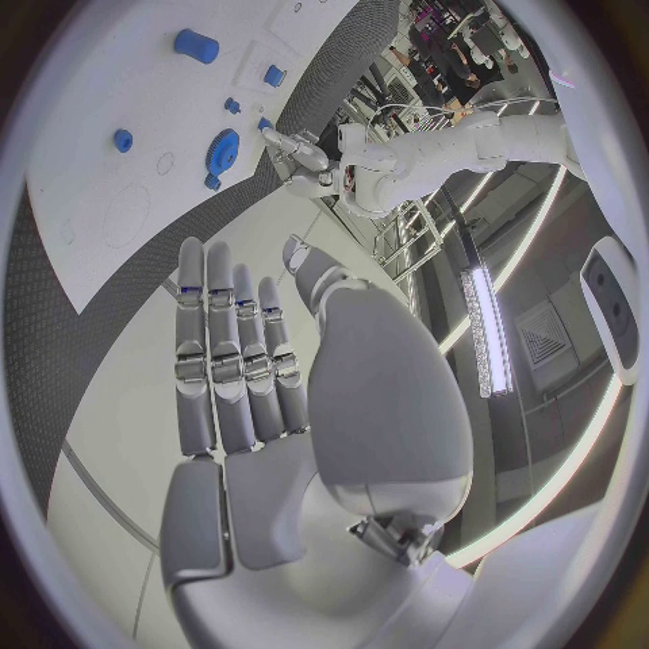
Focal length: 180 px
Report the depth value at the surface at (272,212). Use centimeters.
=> 116.3 cm
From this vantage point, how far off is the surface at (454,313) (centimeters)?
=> 206.5 cm
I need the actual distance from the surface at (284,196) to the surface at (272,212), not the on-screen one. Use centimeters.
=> 14.4 cm
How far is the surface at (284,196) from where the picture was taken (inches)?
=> 46.9 in
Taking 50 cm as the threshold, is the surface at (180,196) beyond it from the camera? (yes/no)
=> no
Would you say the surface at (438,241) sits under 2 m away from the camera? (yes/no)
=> yes
